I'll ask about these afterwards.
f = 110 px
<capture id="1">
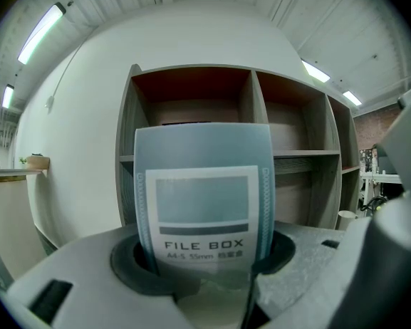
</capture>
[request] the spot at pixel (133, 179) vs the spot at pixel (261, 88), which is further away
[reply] The spot at pixel (261, 88).
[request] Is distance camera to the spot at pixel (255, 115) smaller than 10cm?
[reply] No.
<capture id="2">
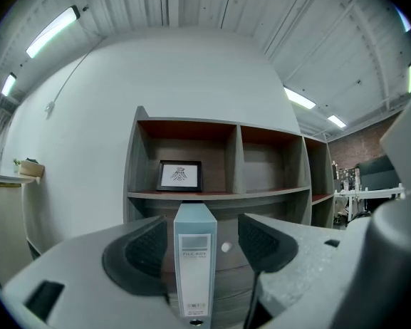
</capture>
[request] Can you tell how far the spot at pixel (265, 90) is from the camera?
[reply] About 55.9cm.
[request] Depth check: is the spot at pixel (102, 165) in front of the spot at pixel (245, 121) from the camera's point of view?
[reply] Yes.
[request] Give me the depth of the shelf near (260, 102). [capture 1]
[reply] About 19.6cm.
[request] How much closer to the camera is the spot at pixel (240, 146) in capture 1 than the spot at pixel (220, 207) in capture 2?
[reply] 31.7cm.
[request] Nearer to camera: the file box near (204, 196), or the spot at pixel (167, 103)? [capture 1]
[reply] The file box near (204, 196).
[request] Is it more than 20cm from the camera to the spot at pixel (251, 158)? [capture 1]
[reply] No.
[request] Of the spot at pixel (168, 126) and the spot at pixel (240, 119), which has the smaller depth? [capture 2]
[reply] The spot at pixel (168, 126).
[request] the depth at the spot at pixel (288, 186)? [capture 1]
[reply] About 32.1cm.
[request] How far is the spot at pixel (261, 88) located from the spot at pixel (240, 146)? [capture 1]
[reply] About 33.3cm.
